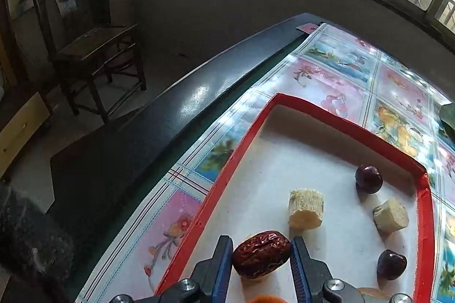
Prompt: I'd like to know the width of the wrinkled red date at column 262, row 254. Tell me briefly.
Response: 0.8in, roughly.

Prompt: Quick one: depth of the wrinkled red date at column 262, row 254? Tell me briefly.
Response: About 4.2in.

Prompt: Please estimate how far the wrinkled red date at column 262, row 254 lies from the wooden chair at column 90, row 46. Tell me briefly.
Response: Around 50.8in.

Prompt: how long the wrinkled red date at column 262, row 254 is? Tell me briefly.
Response: Best guess, 1.2in.

Prompt: Range to the red-rimmed white tray at column 425, row 229? Tell me briefly.
Response: About 7.3in.

